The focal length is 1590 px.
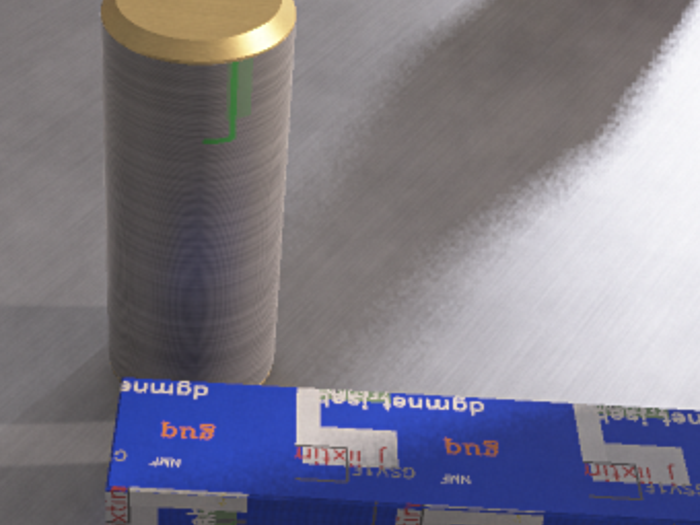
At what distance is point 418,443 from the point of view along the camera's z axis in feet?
1.445

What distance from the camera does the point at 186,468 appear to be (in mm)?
426

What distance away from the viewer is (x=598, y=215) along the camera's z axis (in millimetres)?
588

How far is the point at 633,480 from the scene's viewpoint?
1.432 ft

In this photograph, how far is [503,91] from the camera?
0.648 metres

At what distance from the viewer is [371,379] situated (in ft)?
1.676

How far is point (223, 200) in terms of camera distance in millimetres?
439

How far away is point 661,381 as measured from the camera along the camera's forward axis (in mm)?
521

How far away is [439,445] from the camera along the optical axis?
17.34 inches
